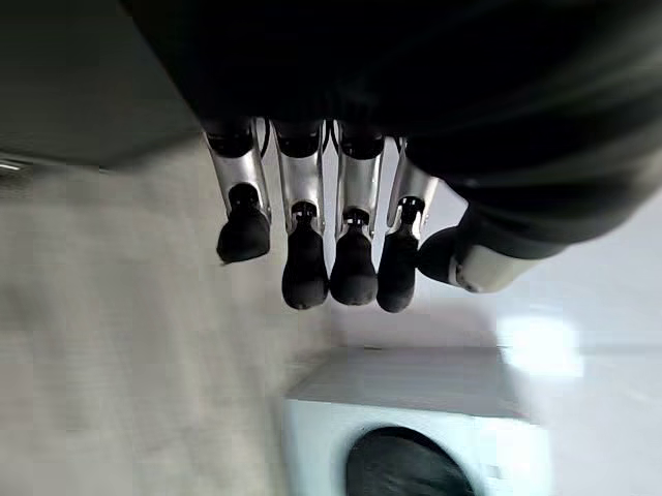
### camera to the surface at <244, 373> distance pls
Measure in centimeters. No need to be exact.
90 cm

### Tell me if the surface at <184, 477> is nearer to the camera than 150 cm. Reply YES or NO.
YES

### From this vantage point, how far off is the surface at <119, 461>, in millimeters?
597 mm

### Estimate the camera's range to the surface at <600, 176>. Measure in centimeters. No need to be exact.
6 cm

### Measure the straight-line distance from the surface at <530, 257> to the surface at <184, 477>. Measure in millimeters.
870 mm

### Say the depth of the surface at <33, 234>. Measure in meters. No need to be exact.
0.52 m

